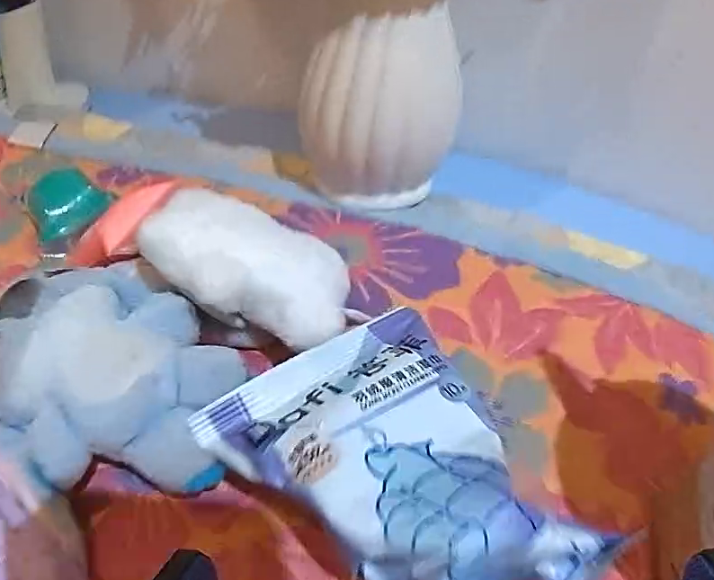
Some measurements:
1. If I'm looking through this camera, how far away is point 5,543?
0.135m
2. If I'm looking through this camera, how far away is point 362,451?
0.148m
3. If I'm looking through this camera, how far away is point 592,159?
0.354m
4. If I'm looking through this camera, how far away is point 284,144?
0.388m
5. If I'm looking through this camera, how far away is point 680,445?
0.199m
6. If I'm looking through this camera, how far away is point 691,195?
0.333m
